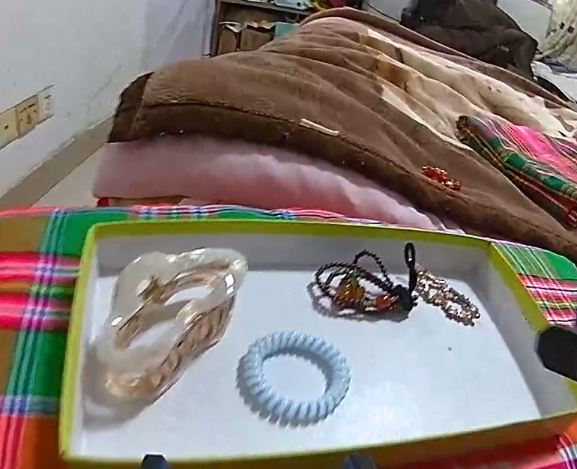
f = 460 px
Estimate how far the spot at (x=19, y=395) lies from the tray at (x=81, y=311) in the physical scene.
2.1 inches
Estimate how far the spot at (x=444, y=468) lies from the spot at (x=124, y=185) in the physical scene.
17.0 inches
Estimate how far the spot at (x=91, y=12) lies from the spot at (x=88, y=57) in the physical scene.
5.7 inches
